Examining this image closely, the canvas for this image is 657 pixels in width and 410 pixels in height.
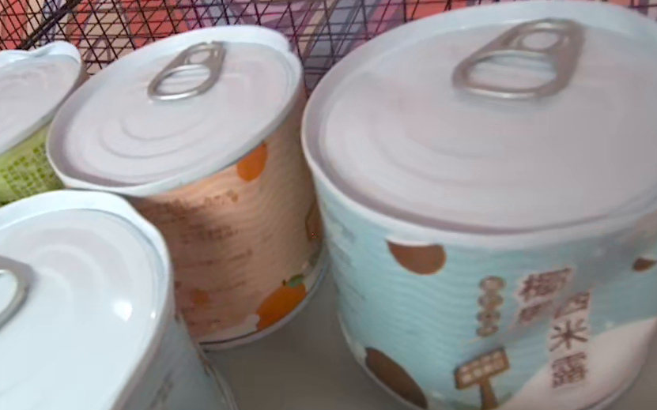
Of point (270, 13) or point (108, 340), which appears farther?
point (270, 13)

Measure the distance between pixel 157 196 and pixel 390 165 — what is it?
0.05 m

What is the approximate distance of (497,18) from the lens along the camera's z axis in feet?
0.47

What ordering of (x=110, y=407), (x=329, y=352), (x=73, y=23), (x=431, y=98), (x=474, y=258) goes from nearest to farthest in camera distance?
1. (x=110, y=407)
2. (x=474, y=258)
3. (x=431, y=98)
4. (x=329, y=352)
5. (x=73, y=23)

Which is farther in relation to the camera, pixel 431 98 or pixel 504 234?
pixel 431 98

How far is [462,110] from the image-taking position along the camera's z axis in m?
0.12

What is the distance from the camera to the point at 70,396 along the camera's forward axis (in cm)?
8.3

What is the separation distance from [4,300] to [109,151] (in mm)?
49

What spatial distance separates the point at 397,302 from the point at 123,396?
0.06 meters

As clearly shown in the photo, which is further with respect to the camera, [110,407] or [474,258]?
[474,258]

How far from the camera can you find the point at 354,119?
0.13 metres

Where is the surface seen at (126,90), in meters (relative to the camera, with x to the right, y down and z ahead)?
(-0.063, -0.033, 0.157)

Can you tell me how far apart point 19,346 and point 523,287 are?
9.4 cm

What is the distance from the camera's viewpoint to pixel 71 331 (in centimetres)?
9.3

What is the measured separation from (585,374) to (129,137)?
12.0 centimetres

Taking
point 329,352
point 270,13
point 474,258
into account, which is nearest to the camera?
point 474,258

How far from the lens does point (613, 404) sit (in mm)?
139

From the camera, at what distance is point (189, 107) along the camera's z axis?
14.4 cm

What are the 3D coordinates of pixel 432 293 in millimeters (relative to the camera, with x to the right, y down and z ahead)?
(18, 16, 108)

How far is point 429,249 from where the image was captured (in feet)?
0.33

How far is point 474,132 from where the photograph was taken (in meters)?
0.12

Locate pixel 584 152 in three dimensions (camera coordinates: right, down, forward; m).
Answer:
(0.043, -0.008, 0.108)
